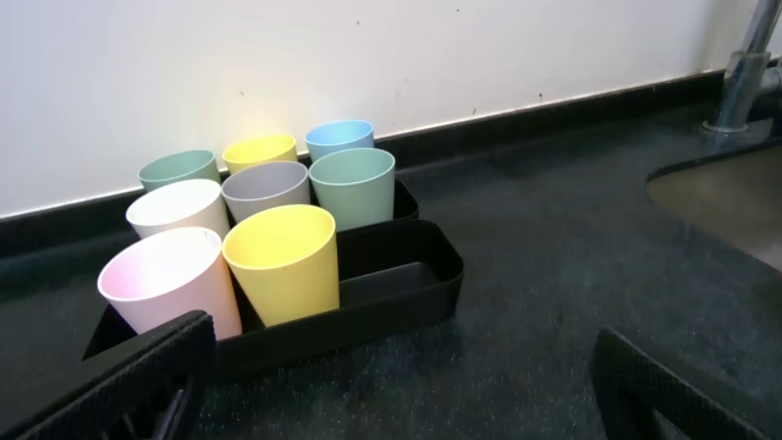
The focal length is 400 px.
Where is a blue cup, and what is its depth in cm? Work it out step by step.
Position in the image: (339, 132)
Edges: (306, 145), (373, 129)
Size in the image = √((373 − 306)² + (145 − 129)²) = 69 px
Physical size ≈ 7.4 cm
Depth = focal length × physical size ÷ size in the image = 400 × 7.4 ÷ 69 = 42.9 cm
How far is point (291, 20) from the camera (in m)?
0.410
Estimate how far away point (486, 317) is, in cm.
29.7
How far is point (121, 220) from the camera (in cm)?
45.9
